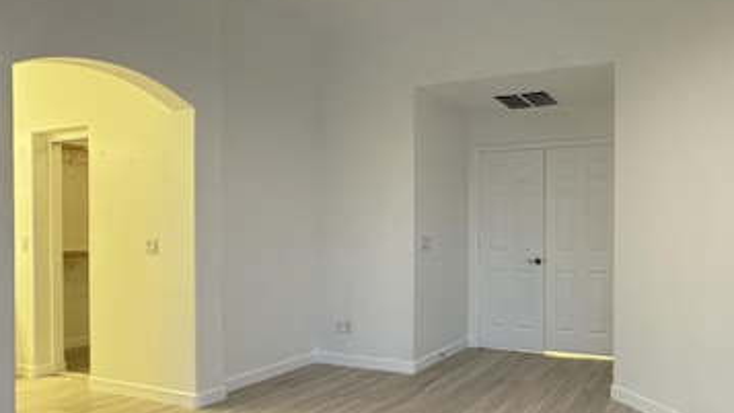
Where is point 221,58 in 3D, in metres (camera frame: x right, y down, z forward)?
(-0.99, -1.04, 4.34)

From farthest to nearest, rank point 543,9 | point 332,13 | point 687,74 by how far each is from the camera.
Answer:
point 332,13 > point 543,9 > point 687,74

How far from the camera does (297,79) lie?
5.09 meters

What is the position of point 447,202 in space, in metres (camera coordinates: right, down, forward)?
(0.80, -0.03, 5.31)

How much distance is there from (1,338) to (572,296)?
4.29 m

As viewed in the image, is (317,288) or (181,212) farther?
(317,288)

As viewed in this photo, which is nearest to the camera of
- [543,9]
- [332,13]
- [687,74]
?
[687,74]

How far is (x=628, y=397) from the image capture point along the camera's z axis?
3.52 m

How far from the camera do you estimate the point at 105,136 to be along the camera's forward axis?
15.0ft

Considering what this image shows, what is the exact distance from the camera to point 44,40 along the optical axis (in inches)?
129

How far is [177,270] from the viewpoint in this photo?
4120 millimetres

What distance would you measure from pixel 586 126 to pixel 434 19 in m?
1.75

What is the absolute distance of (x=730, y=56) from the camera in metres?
2.72

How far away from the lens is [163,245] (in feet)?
13.8

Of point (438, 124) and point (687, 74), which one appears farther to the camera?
point (438, 124)

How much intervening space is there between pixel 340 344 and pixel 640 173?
300 centimetres

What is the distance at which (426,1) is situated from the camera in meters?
4.62

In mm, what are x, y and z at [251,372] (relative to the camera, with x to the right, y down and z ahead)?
(-862, 1322, 4563)

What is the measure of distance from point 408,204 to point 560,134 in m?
1.72

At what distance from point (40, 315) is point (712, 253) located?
5.23 metres

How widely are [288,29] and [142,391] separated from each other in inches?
120

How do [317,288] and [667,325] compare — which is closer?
[667,325]

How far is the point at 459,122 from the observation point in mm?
5576
